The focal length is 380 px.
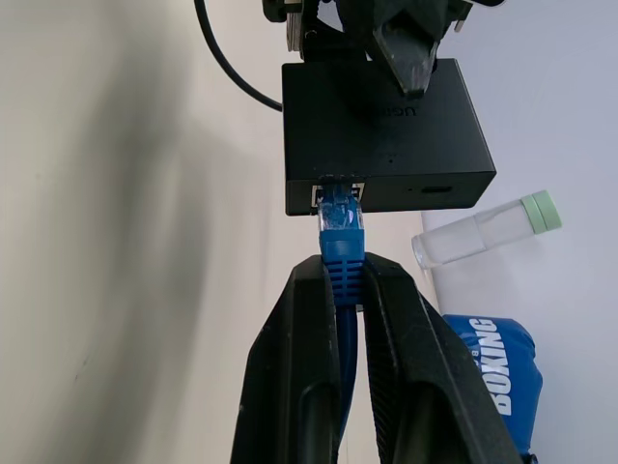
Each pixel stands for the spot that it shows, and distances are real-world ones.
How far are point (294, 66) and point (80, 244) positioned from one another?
114 millimetres

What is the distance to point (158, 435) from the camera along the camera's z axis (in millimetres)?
161

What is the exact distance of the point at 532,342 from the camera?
54.9cm

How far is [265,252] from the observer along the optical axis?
28.2 centimetres

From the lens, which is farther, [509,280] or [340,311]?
[509,280]

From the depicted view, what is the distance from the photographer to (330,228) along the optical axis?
9.9cm

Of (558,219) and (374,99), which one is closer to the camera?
(374,99)

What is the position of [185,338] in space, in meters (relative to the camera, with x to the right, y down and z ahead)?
(-0.060, 0.054, 0.191)

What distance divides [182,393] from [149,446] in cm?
2.6

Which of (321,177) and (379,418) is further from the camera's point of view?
(321,177)

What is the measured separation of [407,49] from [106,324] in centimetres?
15.1

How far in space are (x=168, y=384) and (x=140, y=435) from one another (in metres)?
0.024

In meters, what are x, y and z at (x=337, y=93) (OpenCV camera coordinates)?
(0.011, -0.044, 0.121)

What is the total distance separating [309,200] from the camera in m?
0.117

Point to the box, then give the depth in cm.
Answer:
(383, 135), 11.3 cm

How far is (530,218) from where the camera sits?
0.549 metres

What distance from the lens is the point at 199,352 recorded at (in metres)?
0.196

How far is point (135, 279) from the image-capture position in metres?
0.177
